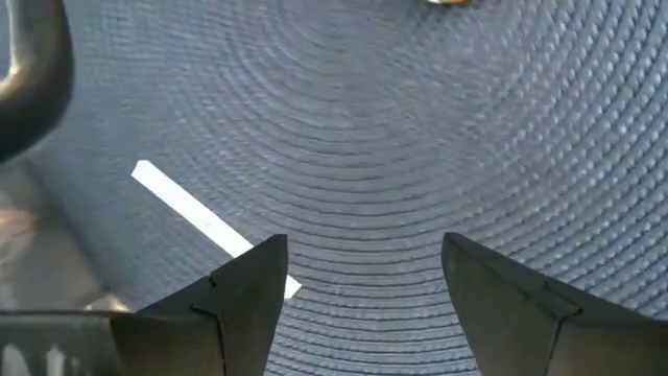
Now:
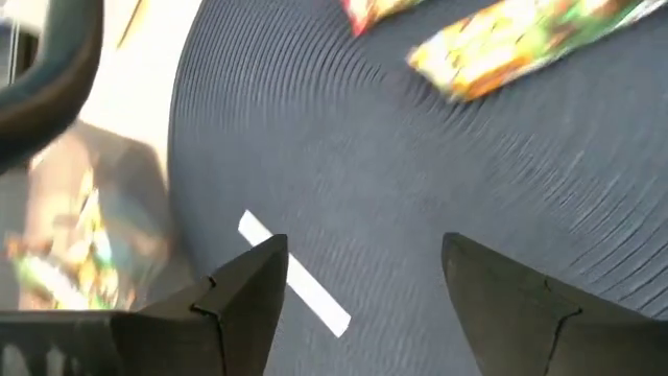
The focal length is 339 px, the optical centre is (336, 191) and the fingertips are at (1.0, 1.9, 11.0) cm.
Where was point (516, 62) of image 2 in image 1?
out of view
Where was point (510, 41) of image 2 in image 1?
out of view
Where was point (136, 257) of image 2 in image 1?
out of view
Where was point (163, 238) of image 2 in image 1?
[17, 209]
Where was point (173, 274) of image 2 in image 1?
[47, 251]
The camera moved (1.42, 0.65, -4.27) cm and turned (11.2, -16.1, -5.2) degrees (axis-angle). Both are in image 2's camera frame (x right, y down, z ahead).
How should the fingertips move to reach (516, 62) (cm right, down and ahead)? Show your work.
In image 1: out of view, so can't triangulate
Depth ≈ 15.0 cm
Right of the camera ≈ 8.1 cm
Down from the camera ≈ -5.8 cm
Offset = (right, down, depth) - fingertips = (8.1, -5.8, 15.0) - (1.0, 1.9, 11.0) = (7.1, -7.7, 4.0) cm
Between the fingers? no
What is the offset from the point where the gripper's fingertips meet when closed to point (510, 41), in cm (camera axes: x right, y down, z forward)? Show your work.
In image 1: out of view, so can't triangulate
Depth ≈ 14.7 cm
Right of the camera ≈ 7.7 cm
Down from the camera ≈ -6.6 cm
Offset = (right, down, depth) - fingertips = (7.7, -6.6, 14.7) - (1.0, 1.9, 11.0) = (6.7, -8.5, 3.7) cm
Between the fingers? no
